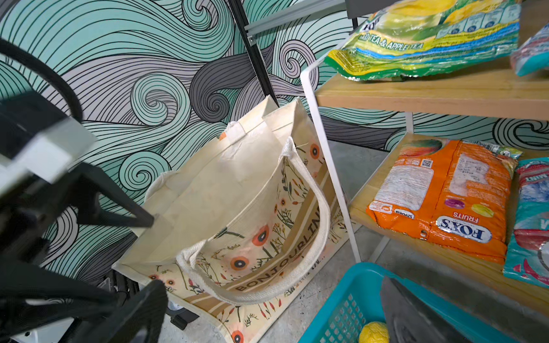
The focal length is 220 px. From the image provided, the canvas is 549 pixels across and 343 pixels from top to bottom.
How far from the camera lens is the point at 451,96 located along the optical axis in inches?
5.55

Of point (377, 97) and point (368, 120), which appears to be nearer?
point (377, 97)

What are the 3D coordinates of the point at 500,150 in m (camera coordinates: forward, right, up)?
(0.270, 0.278, 0.024)

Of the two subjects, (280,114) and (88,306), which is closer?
(88,306)

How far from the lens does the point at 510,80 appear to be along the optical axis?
13.1 centimetres

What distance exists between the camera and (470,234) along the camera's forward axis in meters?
0.223

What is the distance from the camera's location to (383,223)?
28.0cm

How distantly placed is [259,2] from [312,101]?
617 mm

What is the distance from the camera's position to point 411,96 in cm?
15.8

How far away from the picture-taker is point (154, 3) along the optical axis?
1.950 ft

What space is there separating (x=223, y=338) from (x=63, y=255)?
53.6cm

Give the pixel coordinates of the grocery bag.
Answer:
(221, 191)

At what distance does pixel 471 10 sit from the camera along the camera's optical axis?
143 mm

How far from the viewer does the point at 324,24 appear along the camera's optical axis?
567mm

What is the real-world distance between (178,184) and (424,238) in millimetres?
335

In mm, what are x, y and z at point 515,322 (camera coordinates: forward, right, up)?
(293, 319, -188)

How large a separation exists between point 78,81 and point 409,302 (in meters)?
0.761

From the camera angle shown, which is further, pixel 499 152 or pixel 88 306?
pixel 499 152
